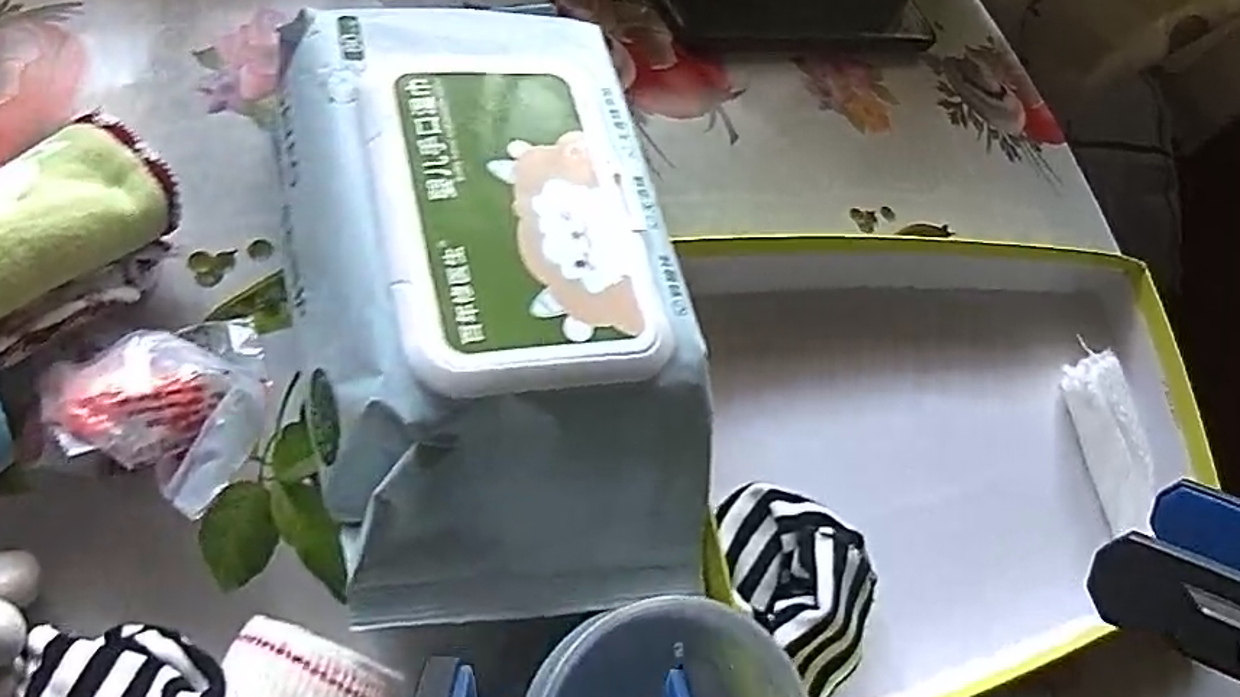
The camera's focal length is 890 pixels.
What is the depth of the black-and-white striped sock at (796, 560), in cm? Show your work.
Physical size ≈ 6.2 cm
Edge pixels: (747, 486), (860, 657)
Size in the image = √((860 − 747)² + (657 − 486)²) = 205 px
Distance from the camera = focal length × physical size ÷ size in the image = 890 × 6.2 ÷ 205 = 26.9 cm
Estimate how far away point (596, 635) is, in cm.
18.9
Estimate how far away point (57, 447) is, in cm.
19.0
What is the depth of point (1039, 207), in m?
0.396
